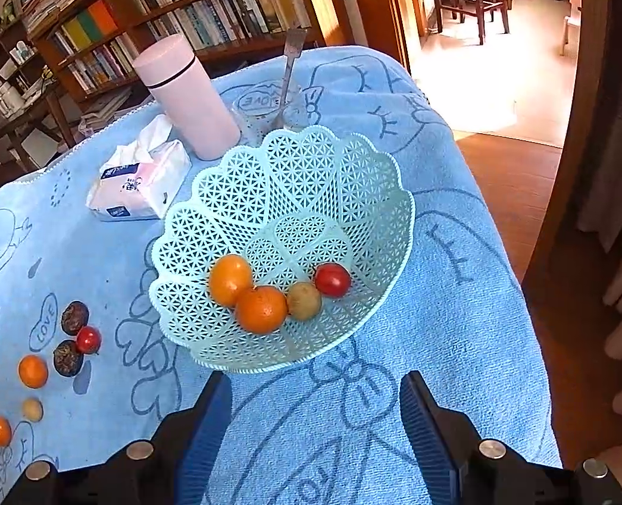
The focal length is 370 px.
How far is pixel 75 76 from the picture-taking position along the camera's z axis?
1614 millimetres

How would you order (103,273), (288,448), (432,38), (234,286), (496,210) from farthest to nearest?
(432,38) → (496,210) → (103,273) → (234,286) → (288,448)

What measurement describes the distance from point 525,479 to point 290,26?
4.278ft

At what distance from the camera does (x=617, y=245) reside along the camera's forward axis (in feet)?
2.793

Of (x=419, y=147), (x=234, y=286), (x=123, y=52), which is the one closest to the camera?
(x=234, y=286)

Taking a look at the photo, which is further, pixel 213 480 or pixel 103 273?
pixel 103 273

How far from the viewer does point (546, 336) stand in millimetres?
806

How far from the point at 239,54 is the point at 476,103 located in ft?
3.686

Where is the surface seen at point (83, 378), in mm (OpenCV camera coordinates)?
(-238, 125, 311)

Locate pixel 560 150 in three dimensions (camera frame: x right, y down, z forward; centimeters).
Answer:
(104.5, -45.9, 124.2)

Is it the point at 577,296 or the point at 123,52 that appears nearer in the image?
the point at 577,296

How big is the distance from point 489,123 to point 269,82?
1.360 meters

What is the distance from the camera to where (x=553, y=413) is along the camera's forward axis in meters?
0.687

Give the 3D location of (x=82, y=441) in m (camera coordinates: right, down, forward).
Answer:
(-0.225, 0.177, 0.270)

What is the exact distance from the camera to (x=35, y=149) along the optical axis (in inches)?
95.00

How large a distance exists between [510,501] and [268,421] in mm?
214

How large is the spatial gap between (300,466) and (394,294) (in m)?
0.138

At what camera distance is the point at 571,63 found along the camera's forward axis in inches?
65.91

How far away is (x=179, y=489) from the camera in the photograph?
0.065 metres

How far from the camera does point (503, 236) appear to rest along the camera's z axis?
3.516 feet

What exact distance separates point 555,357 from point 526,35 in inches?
93.89

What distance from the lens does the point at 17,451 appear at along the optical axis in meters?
0.280

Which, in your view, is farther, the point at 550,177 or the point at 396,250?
the point at 550,177
